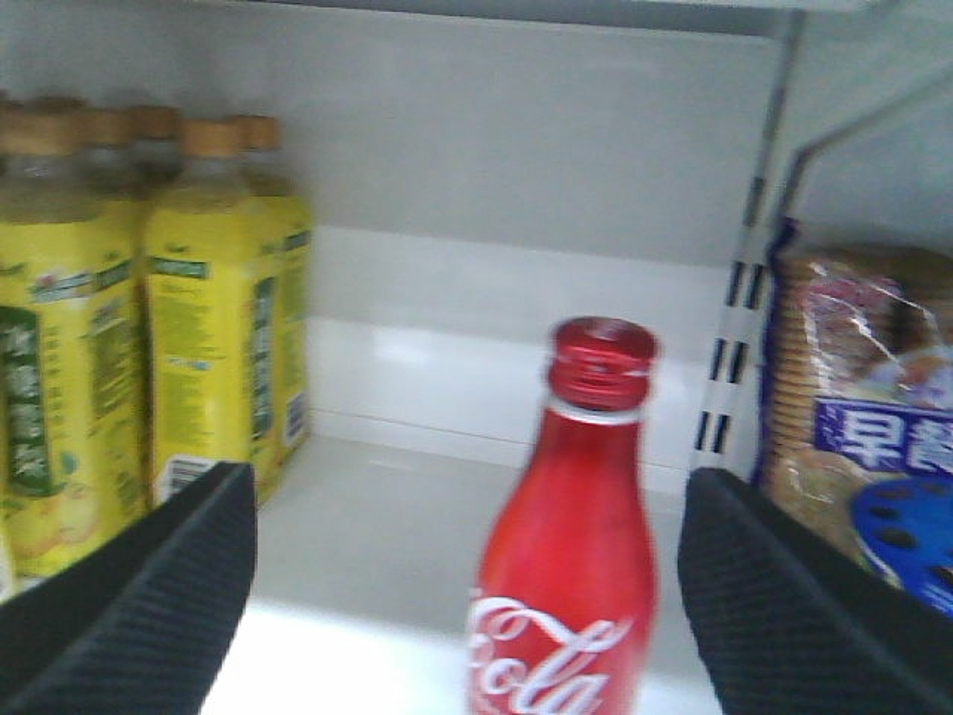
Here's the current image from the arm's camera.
Input: Am I, at my fingertips, closer than 20 centimeters to the yellow label located at 213,261?
Output: no
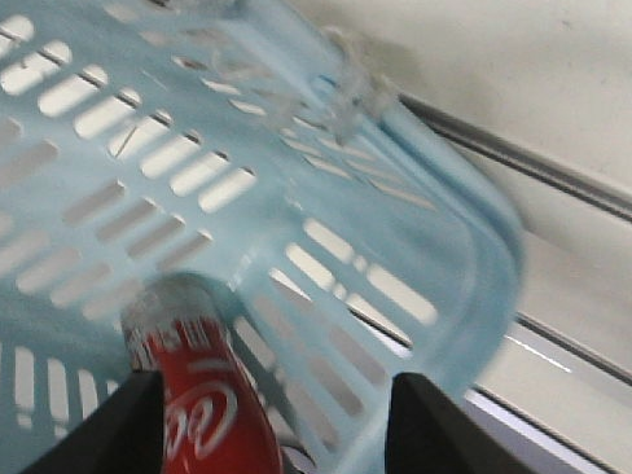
Input: Am I, at my fingertips, closer than 40 centimeters to the basket?
Output: yes
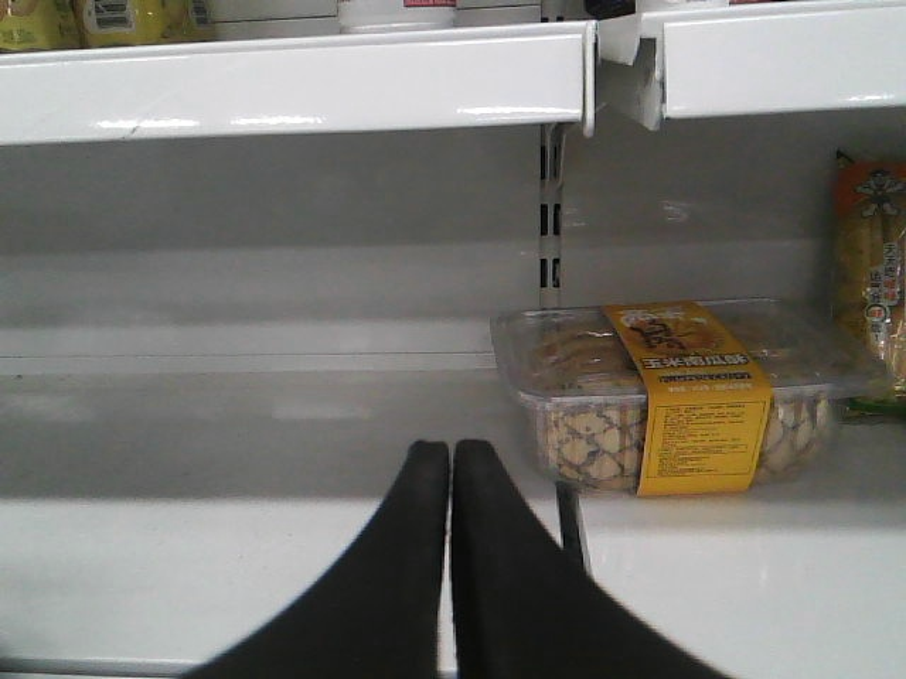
Input: Am I, at my fingertips, closer than 70 centimeters to the yellow label located at 709,389?
Output: yes
